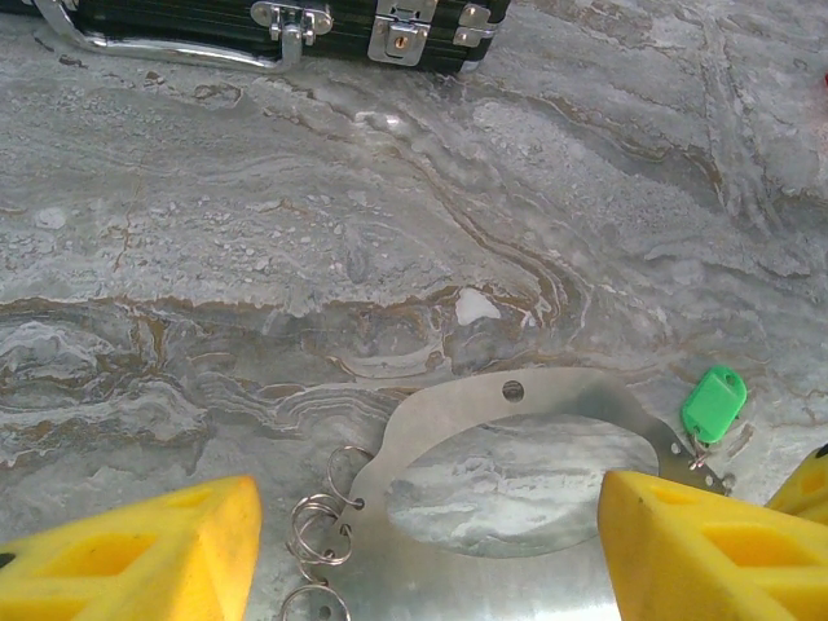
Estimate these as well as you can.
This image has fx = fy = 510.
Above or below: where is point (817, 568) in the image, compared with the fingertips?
below
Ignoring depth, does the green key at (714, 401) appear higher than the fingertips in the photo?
yes
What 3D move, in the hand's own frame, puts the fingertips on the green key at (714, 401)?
right by 14.1 cm, down by 7.4 cm and forward by 13.6 cm
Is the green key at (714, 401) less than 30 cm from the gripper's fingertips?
yes
